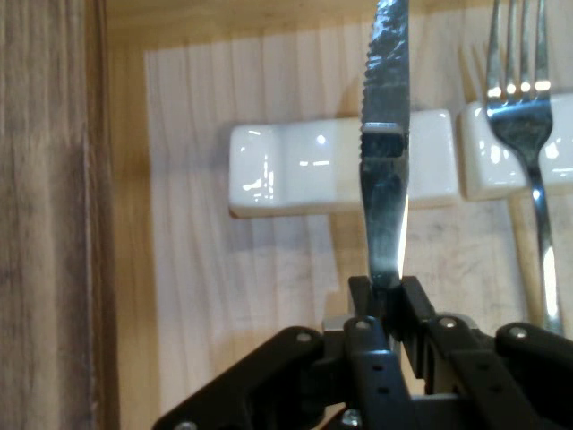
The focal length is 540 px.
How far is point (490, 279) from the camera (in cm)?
25.0
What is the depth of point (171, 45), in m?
0.285
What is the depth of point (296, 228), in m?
0.265
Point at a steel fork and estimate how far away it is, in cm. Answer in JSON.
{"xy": [524, 116], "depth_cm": 23.6}
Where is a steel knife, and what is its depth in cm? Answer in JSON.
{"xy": [386, 178], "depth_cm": 16.8}
